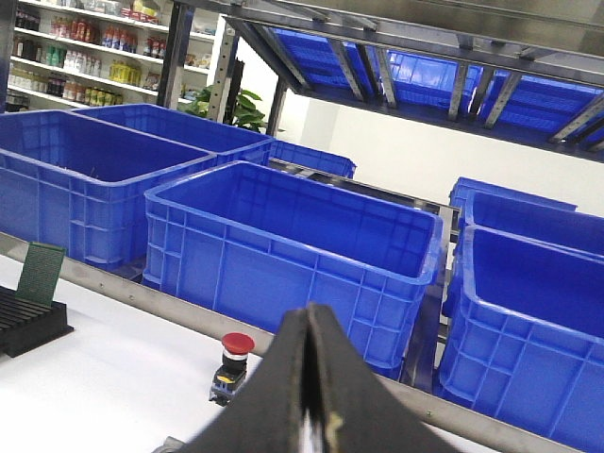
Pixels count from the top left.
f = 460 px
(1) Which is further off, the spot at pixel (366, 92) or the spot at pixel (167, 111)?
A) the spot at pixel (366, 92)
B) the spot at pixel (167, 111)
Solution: A) the spot at pixel (366, 92)
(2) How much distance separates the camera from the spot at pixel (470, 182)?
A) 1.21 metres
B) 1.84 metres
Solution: B) 1.84 metres
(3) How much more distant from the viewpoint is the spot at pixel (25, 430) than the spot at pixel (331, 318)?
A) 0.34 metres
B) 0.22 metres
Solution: A) 0.34 metres
